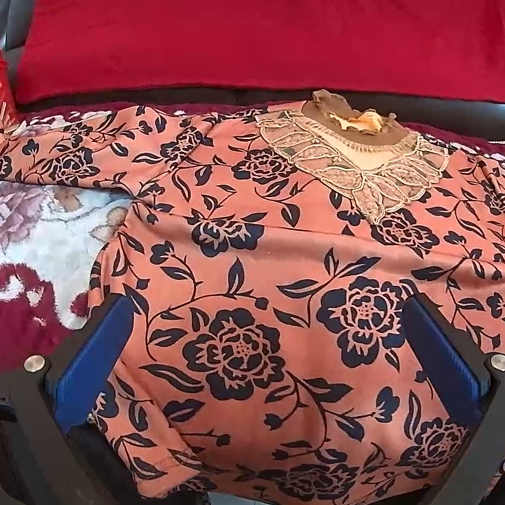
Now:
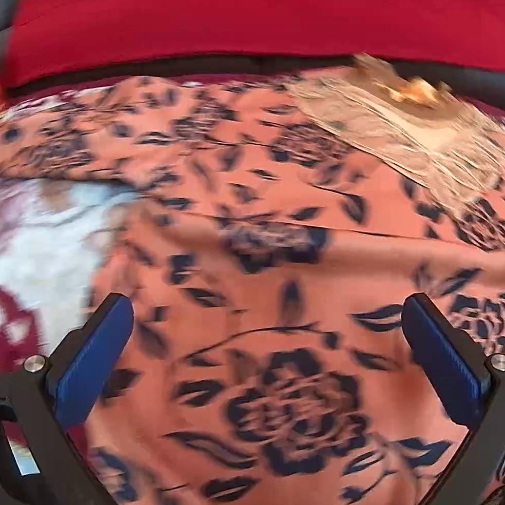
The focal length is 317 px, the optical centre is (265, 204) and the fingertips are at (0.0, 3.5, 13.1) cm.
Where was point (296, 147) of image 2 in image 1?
[252, 168]
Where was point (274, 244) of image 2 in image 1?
[226, 235]
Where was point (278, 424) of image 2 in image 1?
[219, 359]
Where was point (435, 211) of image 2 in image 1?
[355, 216]
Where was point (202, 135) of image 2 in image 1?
[183, 157]
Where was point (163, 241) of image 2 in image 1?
[149, 233]
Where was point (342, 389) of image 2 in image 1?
[265, 337]
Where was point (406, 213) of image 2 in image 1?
[328, 217]
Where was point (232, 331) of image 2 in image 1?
[193, 296]
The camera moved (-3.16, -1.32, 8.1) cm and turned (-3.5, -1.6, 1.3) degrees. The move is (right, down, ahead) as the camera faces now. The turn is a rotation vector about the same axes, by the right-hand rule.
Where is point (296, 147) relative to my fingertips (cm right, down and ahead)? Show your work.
In image 1: (252, 168)
Lens distortion: small
Without the rotation = (252, 168) rotated by (3.5, 1.6, -1.3) degrees = (260, 148)
Disparity in x = 260 − 296 = -36 px
Pixels from centre = 260 − 265 = -5 px
Depth = (focal length × move right − pixels from centre × move ahead) / disparity = (317 × (-3.16) − (-5) × 8.1) / (-36) = (-1001.72 − (-40.5)) / (-36) = -961.22 / (-36) = 26.7 cm
Right of the camera = (x − centre x) × depth / focal length = (296 − 265) × 26.7 / 317 = 2.6 cm
Down from the camera = (y − centre y) × depth / focal length = (147 − 204) × 26.7 / 317 = -4.8 cm
Offset = (right, down, depth) − fingertips = (2.6, -4.8, 26.7) − (0.0, 3.5, 13.1) = (2.6, -8.3, 13.6) cm
Between the fingers? no
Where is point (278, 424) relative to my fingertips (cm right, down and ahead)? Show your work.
In image 1: (219, 359)
Lens distortion: too large to triangulate
Depth by eye ≈ 13.6 cm
Right of the camera ≈ 0.6 cm
Down from the camera ≈ 11.5 cm
Offset = (right, down, depth) − fingertips = (0.6, 11.5, 13.6) − (0.0, 3.5, 13.1) = (0.6, 8.0, 0.5) cm
Between the fingers? no
